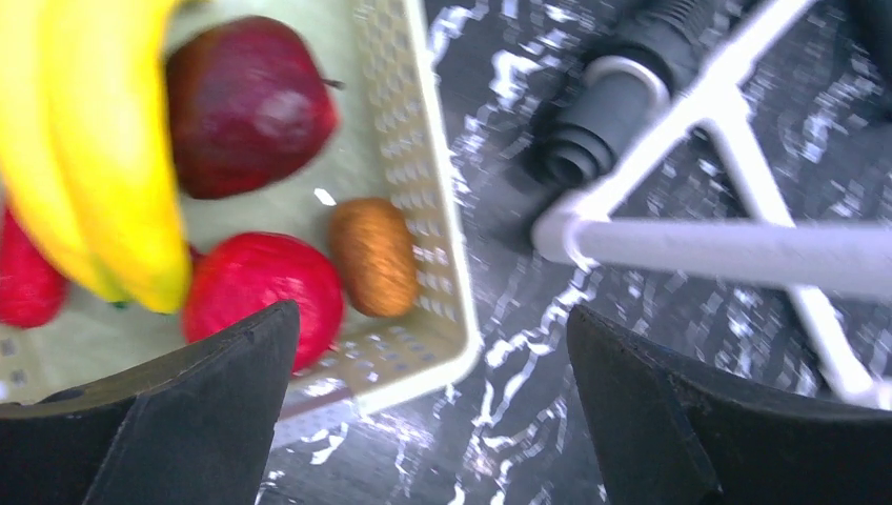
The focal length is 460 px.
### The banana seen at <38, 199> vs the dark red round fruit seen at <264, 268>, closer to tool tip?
dark red round fruit

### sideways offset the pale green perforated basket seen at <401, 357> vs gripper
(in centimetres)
1.6 to the left

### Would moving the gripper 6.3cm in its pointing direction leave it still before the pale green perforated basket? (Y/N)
N

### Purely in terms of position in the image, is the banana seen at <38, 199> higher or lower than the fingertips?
higher

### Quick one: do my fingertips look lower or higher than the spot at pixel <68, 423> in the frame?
higher

